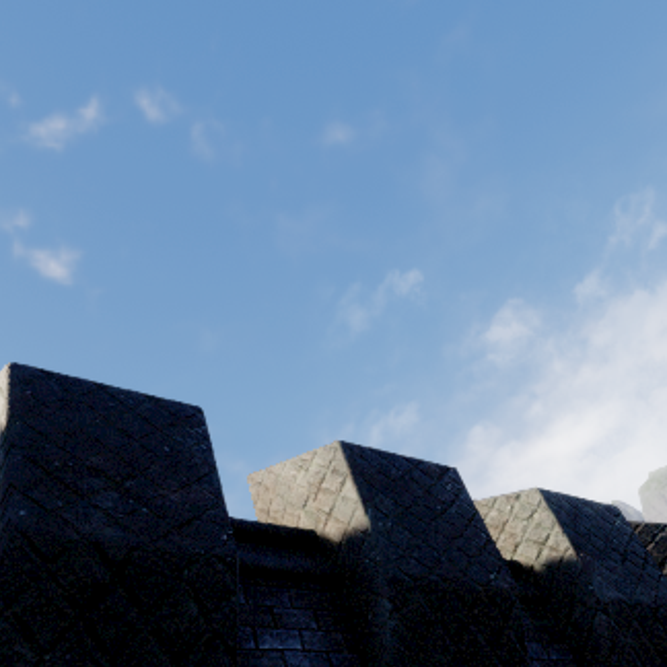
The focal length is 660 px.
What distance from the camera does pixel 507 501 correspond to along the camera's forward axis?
682 cm

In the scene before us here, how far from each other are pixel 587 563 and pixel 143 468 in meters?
4.32

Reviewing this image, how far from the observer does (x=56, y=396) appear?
12.0 ft

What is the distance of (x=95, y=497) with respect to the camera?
3.30m

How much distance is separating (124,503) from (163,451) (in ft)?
1.74

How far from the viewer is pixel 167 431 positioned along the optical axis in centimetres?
403

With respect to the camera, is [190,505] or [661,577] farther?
[661,577]

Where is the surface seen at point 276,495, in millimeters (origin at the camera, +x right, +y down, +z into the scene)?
(-499, 1426, 5546)

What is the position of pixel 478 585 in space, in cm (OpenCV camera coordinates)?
(104, 189, 487)

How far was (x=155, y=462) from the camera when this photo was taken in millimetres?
3765

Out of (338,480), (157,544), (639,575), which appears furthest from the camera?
(639,575)

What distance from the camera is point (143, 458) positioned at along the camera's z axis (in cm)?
373

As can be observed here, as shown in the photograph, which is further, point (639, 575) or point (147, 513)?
point (639, 575)

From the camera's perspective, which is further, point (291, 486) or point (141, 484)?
point (291, 486)

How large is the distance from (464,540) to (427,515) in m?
0.36

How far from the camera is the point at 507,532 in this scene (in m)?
6.71

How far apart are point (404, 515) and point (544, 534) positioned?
2138mm

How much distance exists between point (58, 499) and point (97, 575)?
45 cm

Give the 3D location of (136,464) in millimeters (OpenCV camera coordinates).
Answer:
(-1154, 781, 3660)

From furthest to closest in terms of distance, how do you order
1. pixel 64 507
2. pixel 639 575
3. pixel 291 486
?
1. pixel 639 575
2. pixel 291 486
3. pixel 64 507

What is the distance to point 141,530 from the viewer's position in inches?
131

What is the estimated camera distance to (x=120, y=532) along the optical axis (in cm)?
323

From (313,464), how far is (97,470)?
86.2 inches
